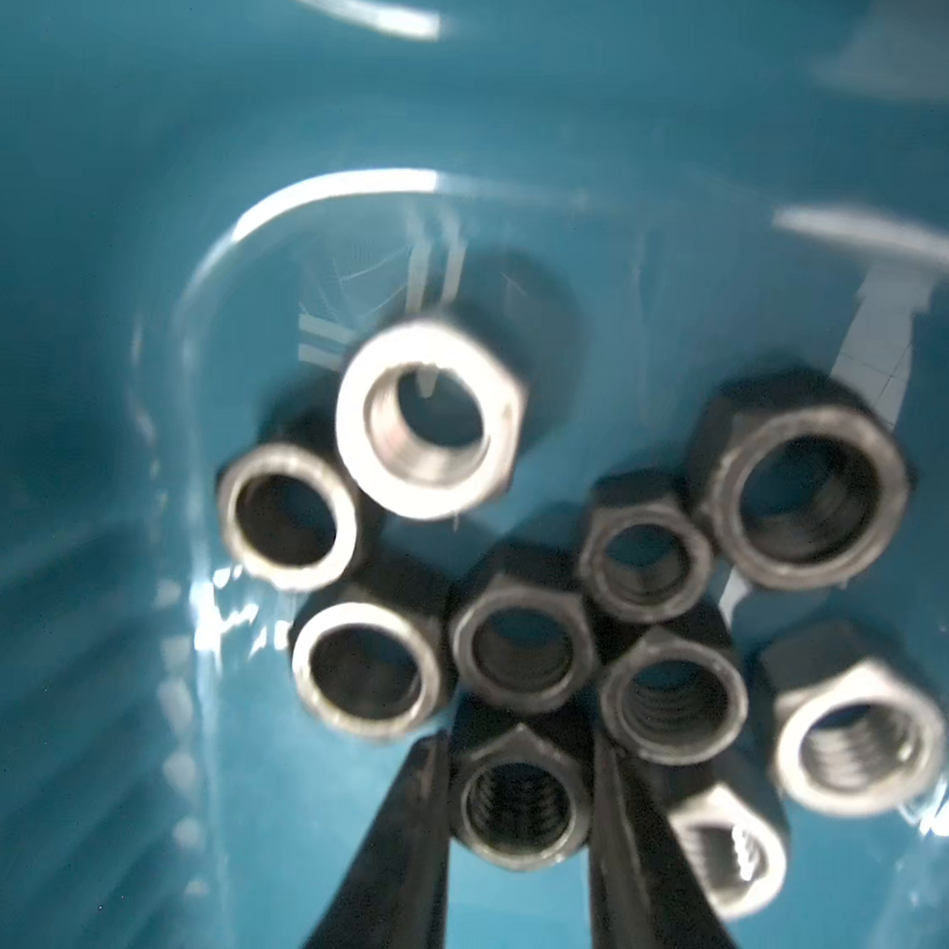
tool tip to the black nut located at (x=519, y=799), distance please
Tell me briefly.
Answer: The separation between the fingertips and the black nut located at (x=519, y=799) measures 0.6 centimetres.
